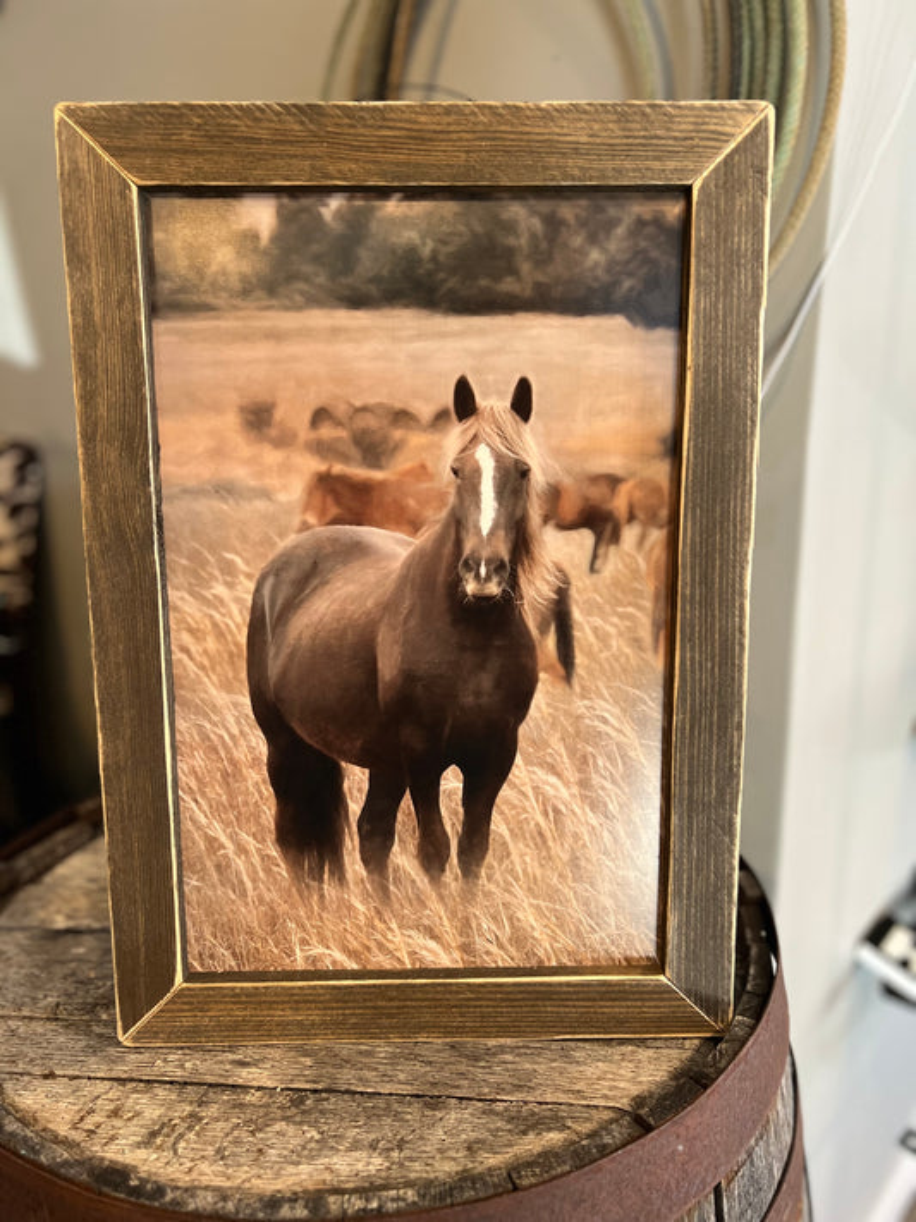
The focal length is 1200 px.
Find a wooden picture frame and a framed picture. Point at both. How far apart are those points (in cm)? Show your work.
Wooden picture frame: at (696, 590), depth ≈ 70.6 cm
Framed picture: at (421, 557), depth ≈ 71.2 cm
Gap in the image plane ≈ 16.3 cm
Depth gap = 71.2 - 70.6 = 0.6 cm
Total distance = sqrt(gap in the image plane^2 + depth gap^2) = sqrt(16.3^2 + 0.6^2) = 16.3 cm
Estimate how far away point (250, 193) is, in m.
0.666
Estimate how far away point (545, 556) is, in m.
0.708
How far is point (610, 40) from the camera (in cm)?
86.7
